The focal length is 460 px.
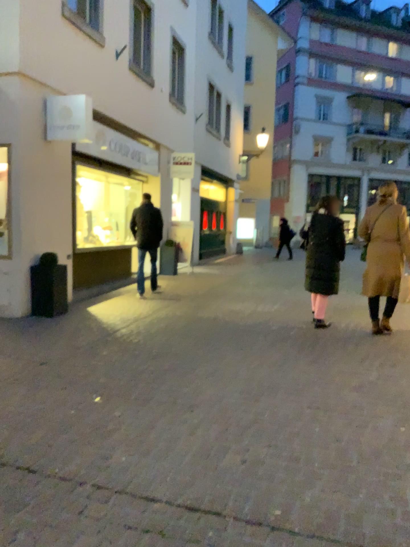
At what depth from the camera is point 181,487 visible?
7.27 feet

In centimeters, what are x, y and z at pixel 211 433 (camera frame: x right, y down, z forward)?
(4, 101, 277)

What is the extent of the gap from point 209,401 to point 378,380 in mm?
1363

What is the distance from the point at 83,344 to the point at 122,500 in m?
2.96

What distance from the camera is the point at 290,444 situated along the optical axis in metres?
2.59

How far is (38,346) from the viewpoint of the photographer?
489 cm

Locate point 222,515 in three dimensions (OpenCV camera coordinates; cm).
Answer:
(8, 108, 199)

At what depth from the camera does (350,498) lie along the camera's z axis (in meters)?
2.07

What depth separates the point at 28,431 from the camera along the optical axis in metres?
2.88

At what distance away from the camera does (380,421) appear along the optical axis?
2.85m

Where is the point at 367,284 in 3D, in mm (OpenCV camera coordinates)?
(1725, 176, 4820)

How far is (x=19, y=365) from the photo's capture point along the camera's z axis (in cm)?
425

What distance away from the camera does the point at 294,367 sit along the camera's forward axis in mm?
3980

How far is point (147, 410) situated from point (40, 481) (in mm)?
945

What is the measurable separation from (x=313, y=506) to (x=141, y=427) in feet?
4.06

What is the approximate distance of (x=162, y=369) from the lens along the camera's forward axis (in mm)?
4023
